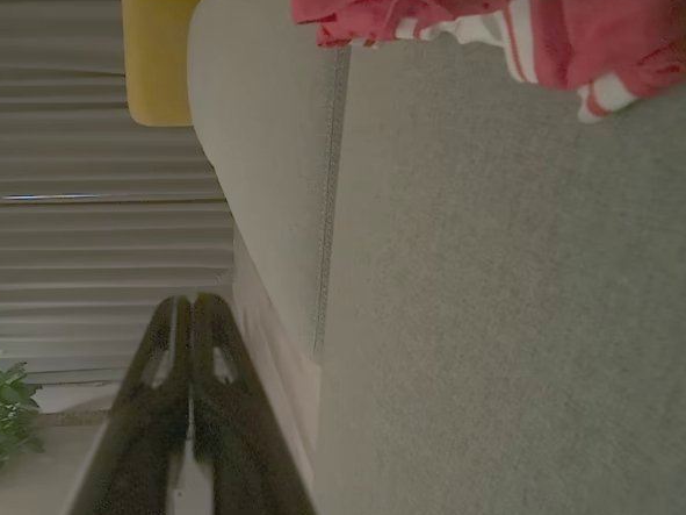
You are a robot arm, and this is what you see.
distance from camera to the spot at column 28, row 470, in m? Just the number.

2.906

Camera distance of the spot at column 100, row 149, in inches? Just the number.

129.9

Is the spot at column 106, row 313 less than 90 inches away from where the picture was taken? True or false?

false

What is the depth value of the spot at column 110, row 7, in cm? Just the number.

306.8

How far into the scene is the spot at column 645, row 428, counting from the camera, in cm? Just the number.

16.5

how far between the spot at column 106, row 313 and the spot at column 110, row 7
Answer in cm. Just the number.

192.9

